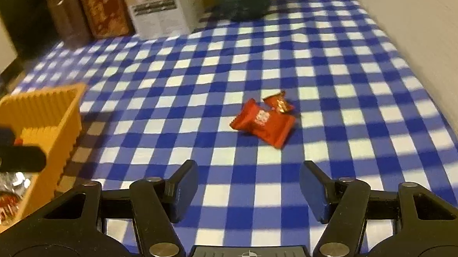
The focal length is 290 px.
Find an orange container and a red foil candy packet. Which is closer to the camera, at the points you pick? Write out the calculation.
Orange container: at (45, 118), depth ≈ 41.9 cm
Red foil candy packet: at (272, 126), depth ≈ 34.3 cm
Compare the depths: 34.3 < 41.9
Answer: red foil candy packet
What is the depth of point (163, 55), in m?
0.569
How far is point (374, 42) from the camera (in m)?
0.497
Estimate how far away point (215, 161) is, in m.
0.337
